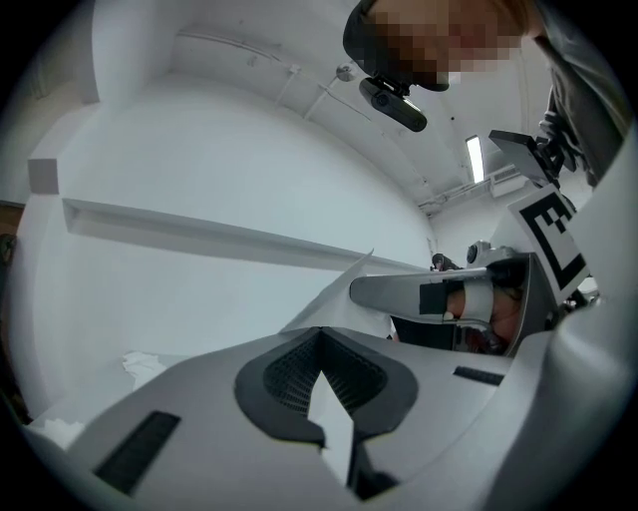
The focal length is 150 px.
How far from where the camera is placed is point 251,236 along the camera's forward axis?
918 mm

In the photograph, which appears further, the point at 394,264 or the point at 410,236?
the point at 410,236

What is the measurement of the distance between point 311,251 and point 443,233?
3.889m

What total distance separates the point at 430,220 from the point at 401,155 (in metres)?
2.524

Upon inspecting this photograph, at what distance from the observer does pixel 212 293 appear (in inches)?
29.60

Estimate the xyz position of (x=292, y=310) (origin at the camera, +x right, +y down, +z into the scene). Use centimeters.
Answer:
(-18.5, 38.7, 100.7)

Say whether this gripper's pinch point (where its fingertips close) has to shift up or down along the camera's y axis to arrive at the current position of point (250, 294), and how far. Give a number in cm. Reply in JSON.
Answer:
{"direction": "down", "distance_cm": 19.3}

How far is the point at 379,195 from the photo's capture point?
1.966m

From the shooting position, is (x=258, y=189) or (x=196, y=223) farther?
(x=258, y=189)

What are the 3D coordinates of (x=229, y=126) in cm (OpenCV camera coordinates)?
(-70.1, -101.8, 86.0)

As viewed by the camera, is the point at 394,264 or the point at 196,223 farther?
the point at 394,264

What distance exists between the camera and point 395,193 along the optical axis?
239.4cm

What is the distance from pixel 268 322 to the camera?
0.897 metres

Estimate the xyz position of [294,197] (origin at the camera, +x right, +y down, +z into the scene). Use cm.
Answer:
(-18.2, -43.7, 107.3)

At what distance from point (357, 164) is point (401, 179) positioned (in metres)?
1.238

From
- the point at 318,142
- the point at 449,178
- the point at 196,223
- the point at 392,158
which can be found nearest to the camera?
the point at 196,223

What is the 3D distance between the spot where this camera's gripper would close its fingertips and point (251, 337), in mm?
934

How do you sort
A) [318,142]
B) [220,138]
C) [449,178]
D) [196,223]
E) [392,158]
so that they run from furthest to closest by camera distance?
1. [449,178]
2. [392,158]
3. [318,142]
4. [220,138]
5. [196,223]

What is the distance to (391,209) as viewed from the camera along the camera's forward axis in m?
2.078

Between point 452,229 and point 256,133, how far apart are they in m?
4.407

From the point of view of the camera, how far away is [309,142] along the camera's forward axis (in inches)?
53.55

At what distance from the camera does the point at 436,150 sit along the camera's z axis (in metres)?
1.892

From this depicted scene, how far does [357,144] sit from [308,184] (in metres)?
1.387

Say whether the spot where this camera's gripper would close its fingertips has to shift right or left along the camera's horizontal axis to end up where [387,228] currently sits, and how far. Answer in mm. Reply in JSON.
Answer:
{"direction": "right", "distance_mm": 872}

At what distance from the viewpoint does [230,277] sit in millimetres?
835

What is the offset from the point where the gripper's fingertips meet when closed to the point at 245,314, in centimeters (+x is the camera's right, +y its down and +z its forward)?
(-45.4, 30.9, 72.0)

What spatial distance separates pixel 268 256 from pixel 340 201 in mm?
852
